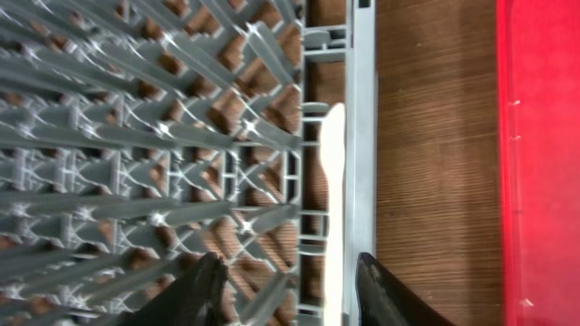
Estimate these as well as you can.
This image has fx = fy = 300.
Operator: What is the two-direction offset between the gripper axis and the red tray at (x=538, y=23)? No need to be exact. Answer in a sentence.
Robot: Move 177 mm right and 71 mm up.
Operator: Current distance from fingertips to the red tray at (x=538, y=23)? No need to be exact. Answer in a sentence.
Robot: It measures 249 mm.
